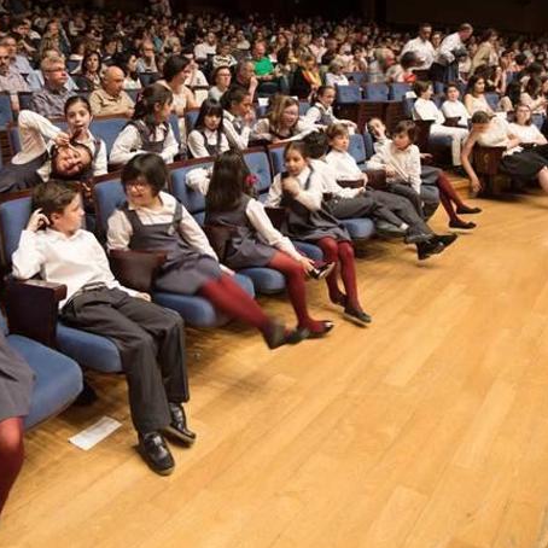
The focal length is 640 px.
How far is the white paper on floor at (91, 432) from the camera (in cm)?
152.0
